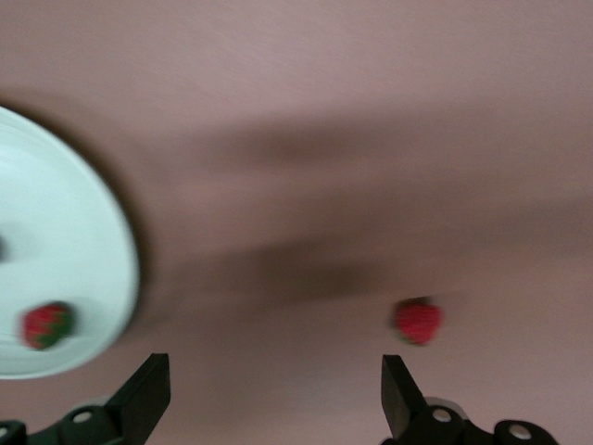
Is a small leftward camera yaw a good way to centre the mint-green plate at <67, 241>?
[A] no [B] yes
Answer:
[B] yes
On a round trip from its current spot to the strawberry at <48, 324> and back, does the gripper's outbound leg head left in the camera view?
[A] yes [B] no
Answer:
[A] yes
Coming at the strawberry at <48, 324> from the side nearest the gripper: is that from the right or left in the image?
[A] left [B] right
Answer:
[B] right
